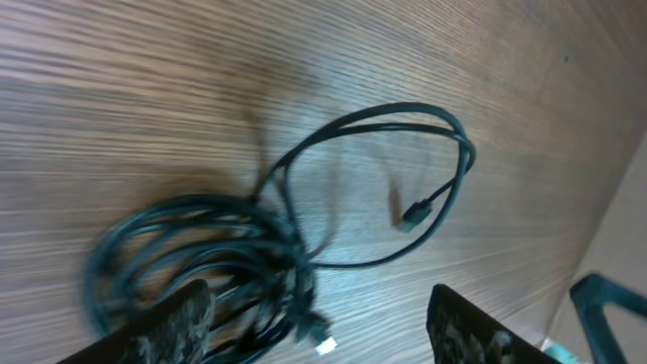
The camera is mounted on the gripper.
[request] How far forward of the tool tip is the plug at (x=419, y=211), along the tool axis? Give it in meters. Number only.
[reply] 0.134
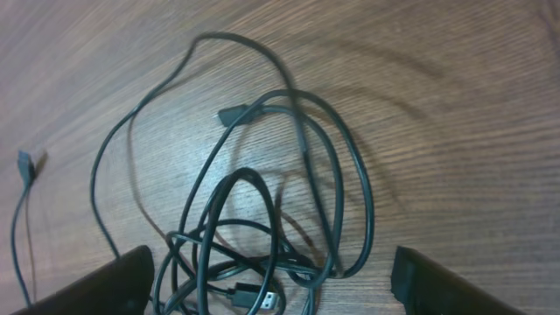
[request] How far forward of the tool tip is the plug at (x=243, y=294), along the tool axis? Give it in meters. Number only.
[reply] 0.059
